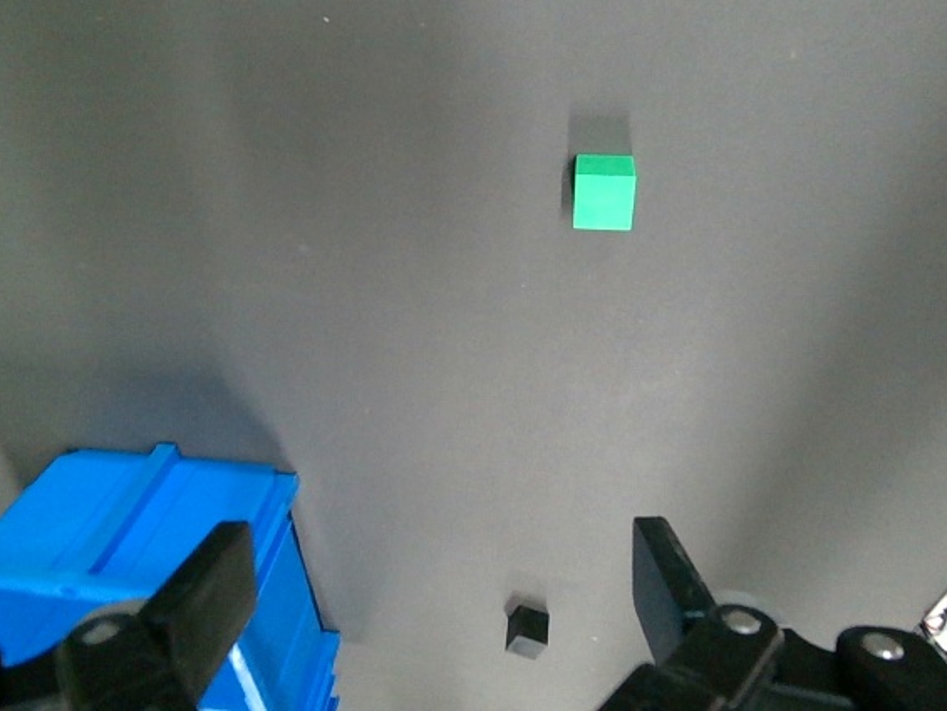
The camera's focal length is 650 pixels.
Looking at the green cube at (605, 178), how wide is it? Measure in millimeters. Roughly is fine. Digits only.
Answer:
35
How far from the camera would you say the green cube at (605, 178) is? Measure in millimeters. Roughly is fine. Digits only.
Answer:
382
